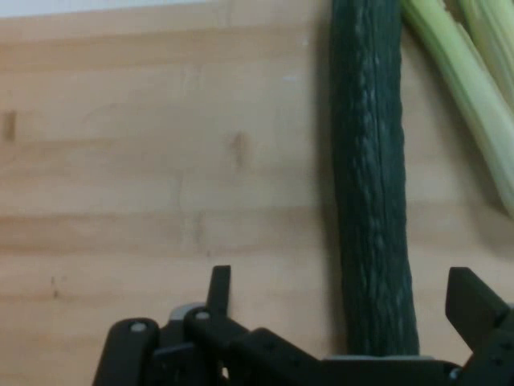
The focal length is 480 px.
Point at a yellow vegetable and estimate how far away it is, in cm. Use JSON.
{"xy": [487, 114], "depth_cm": 26.5}
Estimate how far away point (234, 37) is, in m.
0.312
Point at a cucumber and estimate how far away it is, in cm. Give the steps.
Location: (368, 161)
Endpoints: (334, 179), (405, 175)
Size in pixels = sqrt((405 - 334)^2 + (179 - 175)^2) = 71 px
Real size: about 3.7 cm
Depth = focal length * real size / size in pixels = 480 * 3.7 / 71 = 25.0 cm
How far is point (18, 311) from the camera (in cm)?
29.5
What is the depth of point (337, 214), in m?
0.265
